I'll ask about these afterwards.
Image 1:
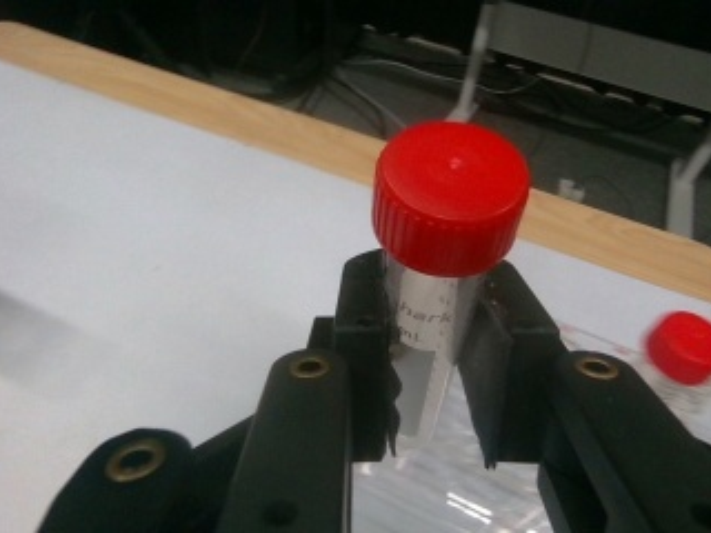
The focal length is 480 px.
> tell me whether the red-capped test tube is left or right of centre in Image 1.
Right
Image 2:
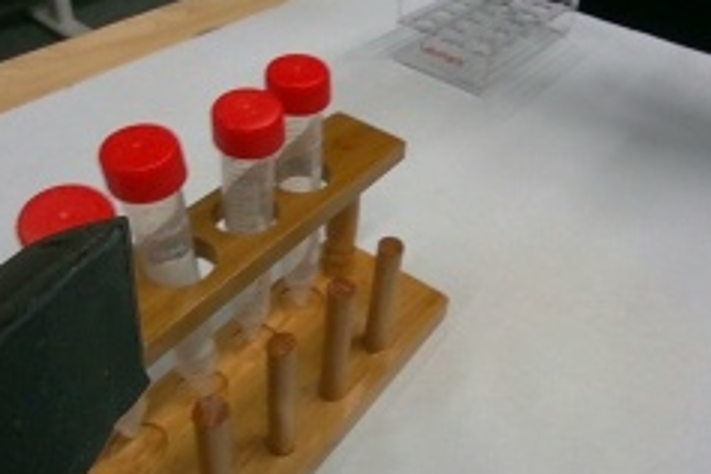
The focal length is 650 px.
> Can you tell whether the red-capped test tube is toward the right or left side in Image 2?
Left
